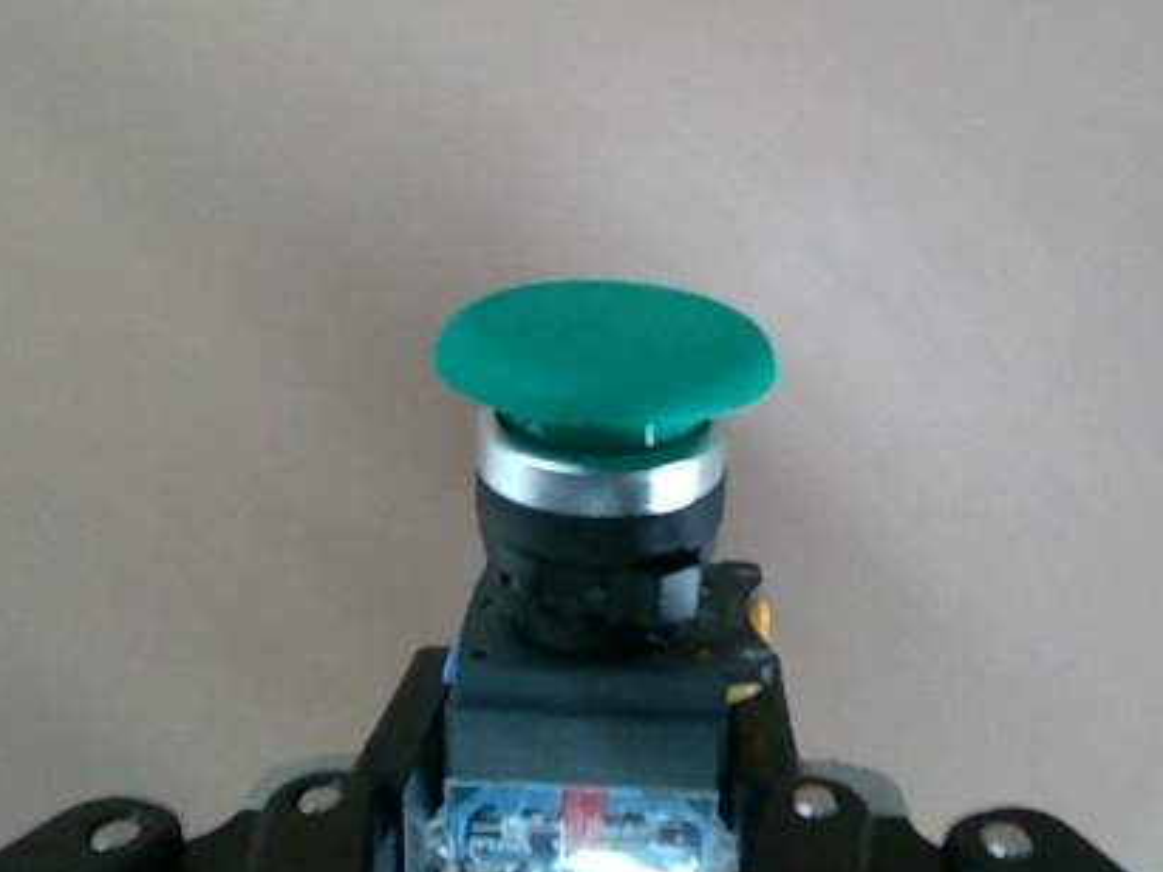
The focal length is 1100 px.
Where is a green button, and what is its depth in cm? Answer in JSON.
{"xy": [584, 363], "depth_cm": 12.3}
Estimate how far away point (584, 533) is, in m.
0.12
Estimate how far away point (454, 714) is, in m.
0.12
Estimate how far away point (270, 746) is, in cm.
34.4
